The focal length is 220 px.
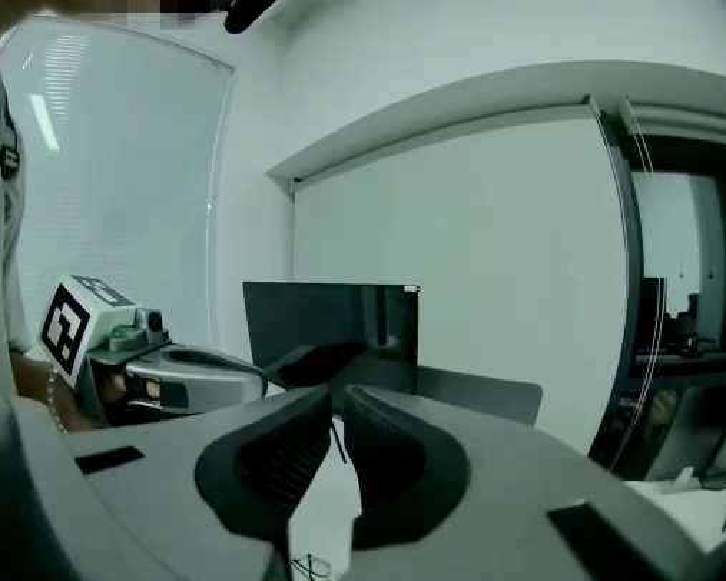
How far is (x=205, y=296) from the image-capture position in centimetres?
83.3

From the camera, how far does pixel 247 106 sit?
857 mm

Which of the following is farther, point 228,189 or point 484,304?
point 228,189

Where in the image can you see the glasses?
[311, 571]

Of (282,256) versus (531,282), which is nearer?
(531,282)

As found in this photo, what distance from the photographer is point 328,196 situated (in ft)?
3.17

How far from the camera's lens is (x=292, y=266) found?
1158 mm

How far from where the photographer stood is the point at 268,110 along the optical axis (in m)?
0.96

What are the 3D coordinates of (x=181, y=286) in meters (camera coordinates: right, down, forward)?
(-0.774, -0.006, 0.742)

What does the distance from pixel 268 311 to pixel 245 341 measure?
1.431 feet

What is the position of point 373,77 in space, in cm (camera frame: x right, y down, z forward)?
(6.3, -80.8, 62.0)

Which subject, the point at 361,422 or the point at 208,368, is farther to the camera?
the point at 208,368

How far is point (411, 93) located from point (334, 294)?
0.69 metres

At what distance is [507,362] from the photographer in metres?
0.61

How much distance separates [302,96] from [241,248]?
846 mm

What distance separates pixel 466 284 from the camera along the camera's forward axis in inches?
26.49

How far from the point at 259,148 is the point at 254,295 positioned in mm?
853

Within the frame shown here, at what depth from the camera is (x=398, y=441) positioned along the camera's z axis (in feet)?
0.23
